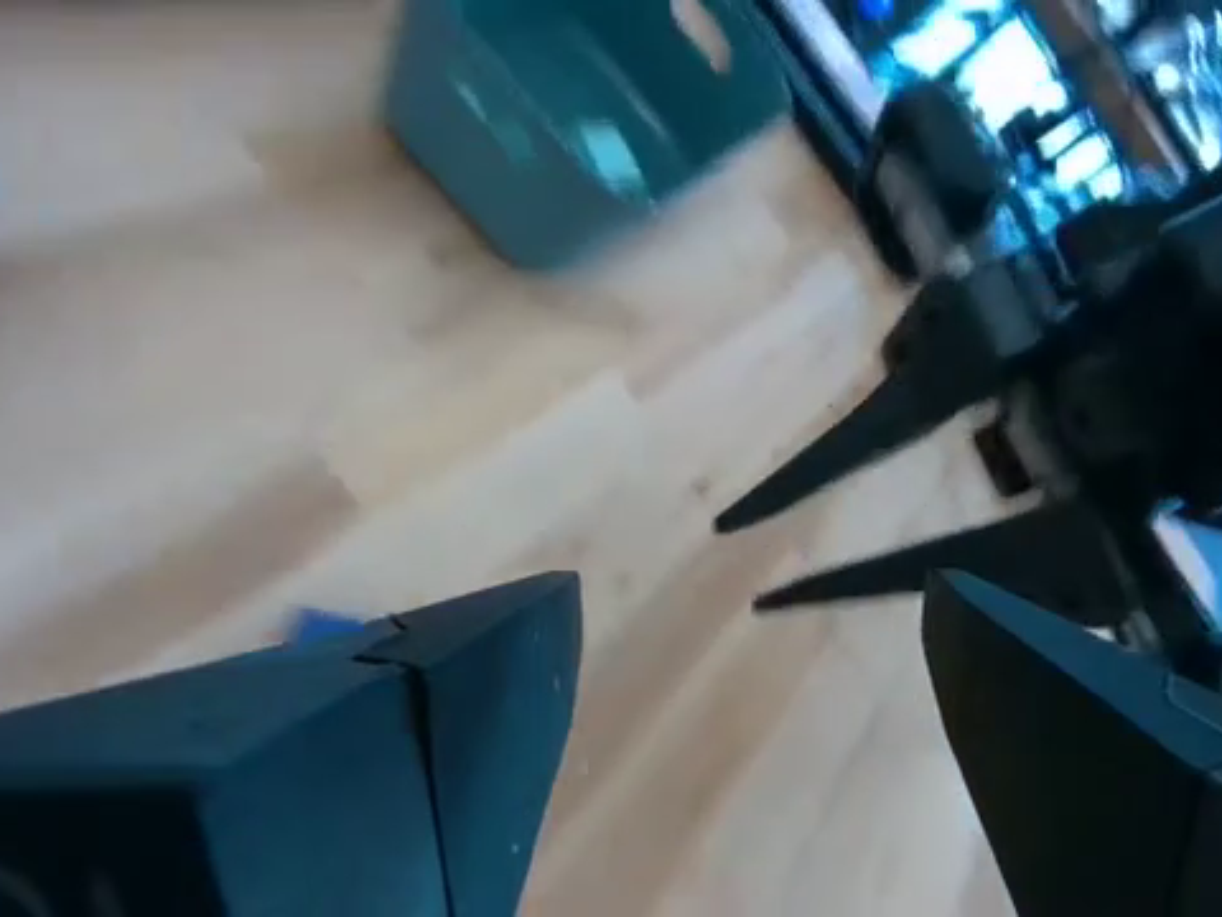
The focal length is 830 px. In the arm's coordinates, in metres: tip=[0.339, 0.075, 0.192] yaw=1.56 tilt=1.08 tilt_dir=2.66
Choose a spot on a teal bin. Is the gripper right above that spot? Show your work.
Teal bin: at (558, 67)
Spot straight below the gripper: (274, 807)
Error right in the picture ≈ 0.051 m
Error up in the picture ≈ 0.394 m
Picture right, in the arm's axes = (cos(yaw), sin(yaw)) = (cos(1.56), sin(1.56)) = (0.011, 1.000)
Picture up, in the arm's axes = (-sin(yaw), cos(yaw)) = (-1.000, 0.011)
Move = error right · picture right + error up · picture up = 0.051 · (0.011, 1.000) + 0.394 · (-1.000, 0.011) = (-0.393, 0.055) m
Goal = tip + move = (0.339, 0.075) + (-0.393, 0.055) = (-0.054, 0.130) m
Length of the move = √((-0.393)² + 0.055²) = 0.397 m
Lined up (within 0.02 m)? 0.397 ≥ 0.02, so no
